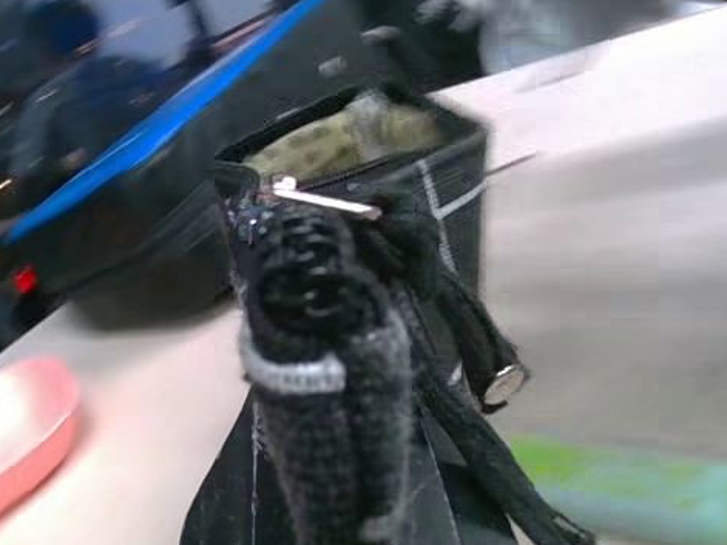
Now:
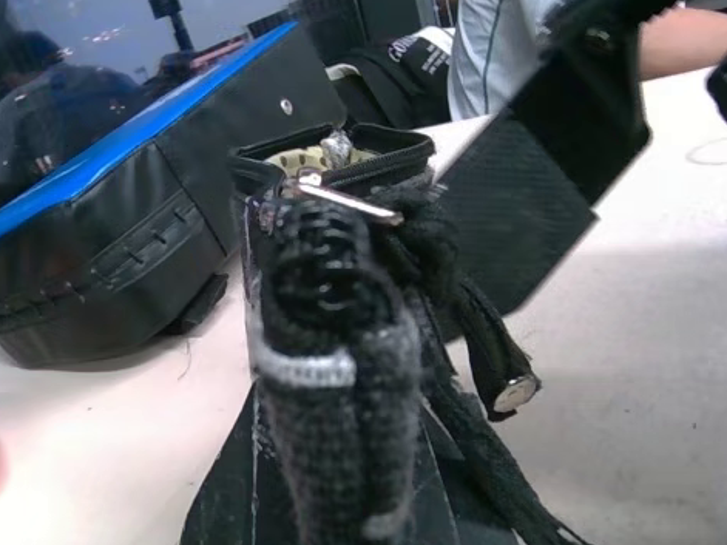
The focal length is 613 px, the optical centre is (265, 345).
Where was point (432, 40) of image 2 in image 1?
[457, 0]
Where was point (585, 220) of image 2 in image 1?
moved
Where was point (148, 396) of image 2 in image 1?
[222, 347]
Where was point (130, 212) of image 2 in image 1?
[194, 174]
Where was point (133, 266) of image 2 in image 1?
[199, 225]
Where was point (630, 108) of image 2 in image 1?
moved
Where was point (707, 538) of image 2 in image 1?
out of view
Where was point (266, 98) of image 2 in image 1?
[306, 61]
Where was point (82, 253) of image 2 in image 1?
[150, 217]
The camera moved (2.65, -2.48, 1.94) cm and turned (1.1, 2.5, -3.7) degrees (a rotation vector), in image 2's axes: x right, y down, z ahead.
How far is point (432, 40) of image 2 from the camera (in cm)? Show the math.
In image 1: (457, 0)
Lens distortion: small
Corrected for the turn = (457, 0) rotated by (-1.1, -2.5, 3.7) degrees = (447, 32)
Parallax in x = 447 - 432 = 15 px
Pixels from centre = 447 - 265 = 182 px
Depth = (focal length · move right - pixels from centre · move ahead) / parallax = (613 · 2.65 - 182 · 1.94) / 15 = (1624.45 - 353.08) / 15 = 1271.37 / 15 = 84.8 cm
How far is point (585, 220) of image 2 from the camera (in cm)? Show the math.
In image 1: it moved, so can't triangulate
Estimated depth ≈ 13.3 cm
